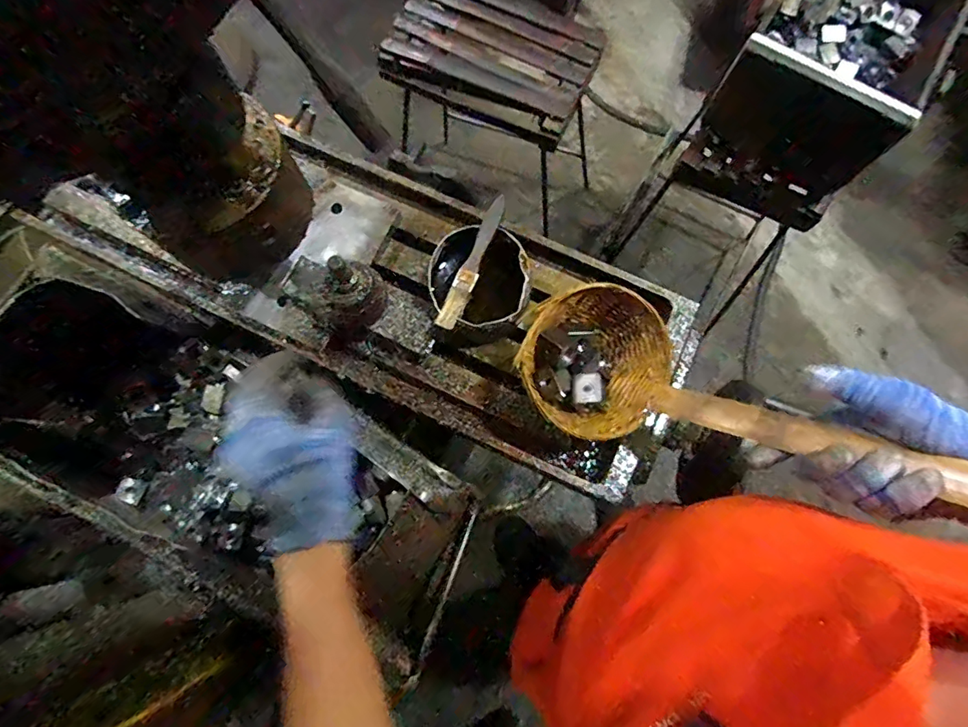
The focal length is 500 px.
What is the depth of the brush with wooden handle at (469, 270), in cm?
49.2
